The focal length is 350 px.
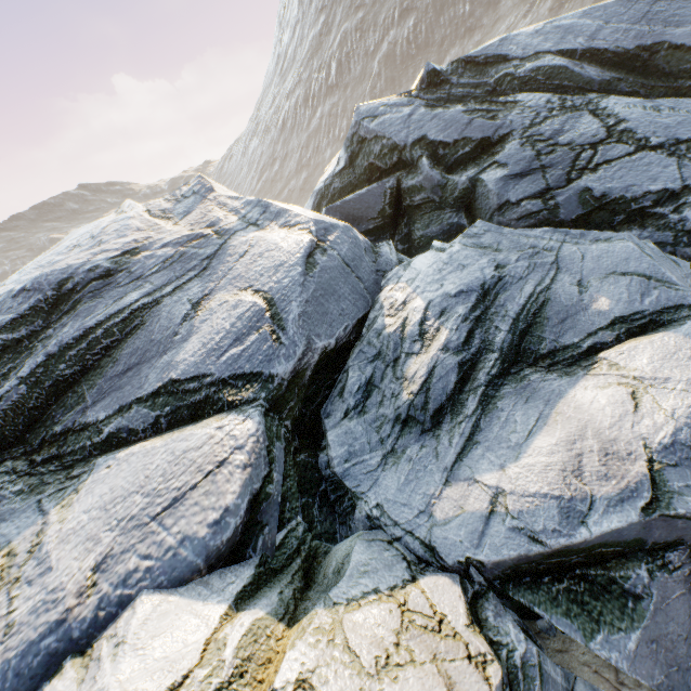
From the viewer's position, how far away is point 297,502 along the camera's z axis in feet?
17.4

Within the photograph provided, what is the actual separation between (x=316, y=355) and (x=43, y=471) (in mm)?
5356

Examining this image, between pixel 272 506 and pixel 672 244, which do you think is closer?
pixel 272 506

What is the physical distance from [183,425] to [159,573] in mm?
2667

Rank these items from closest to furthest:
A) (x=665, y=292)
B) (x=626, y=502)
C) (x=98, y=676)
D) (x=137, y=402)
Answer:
(x=98, y=676)
(x=626, y=502)
(x=665, y=292)
(x=137, y=402)

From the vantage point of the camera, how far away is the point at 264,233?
8835 mm

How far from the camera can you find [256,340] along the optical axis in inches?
241

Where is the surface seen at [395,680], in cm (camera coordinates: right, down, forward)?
(43, 284, 294)

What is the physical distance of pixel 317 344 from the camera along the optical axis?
619cm

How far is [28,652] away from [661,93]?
16858 millimetres

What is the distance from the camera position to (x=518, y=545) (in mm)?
3817

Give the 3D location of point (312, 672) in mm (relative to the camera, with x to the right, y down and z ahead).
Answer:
(-282, 2771, 2941)

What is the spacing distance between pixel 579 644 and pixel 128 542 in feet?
17.9

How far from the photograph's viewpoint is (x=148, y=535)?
12.9 ft

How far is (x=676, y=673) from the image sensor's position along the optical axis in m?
3.37

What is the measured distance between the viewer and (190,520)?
3.95 metres

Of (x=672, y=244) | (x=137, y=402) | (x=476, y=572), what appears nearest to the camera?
(x=476, y=572)

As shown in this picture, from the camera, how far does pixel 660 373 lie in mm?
4302

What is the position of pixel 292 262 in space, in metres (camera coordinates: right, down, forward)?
(-1.11, -1.75, 7.32)

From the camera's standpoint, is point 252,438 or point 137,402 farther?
point 137,402

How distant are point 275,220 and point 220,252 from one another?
1645 mm

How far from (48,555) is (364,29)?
93.8 metres

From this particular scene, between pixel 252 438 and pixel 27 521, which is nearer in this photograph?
pixel 252 438
